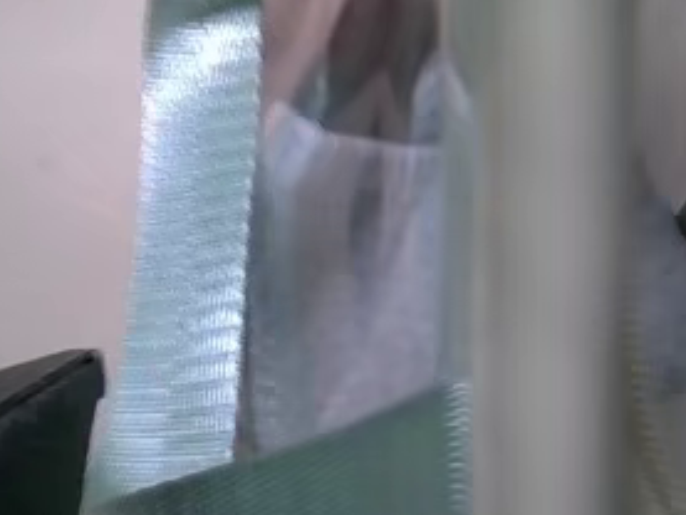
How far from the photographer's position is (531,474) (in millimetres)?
75

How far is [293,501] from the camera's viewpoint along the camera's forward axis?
0.356ft

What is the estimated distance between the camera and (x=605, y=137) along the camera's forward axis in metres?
0.080

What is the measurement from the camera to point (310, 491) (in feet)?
0.349

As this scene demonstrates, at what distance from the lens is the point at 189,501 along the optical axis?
117mm

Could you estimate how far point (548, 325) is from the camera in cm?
7.7

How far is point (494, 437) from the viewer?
76mm

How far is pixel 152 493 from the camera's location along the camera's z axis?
0.119 meters
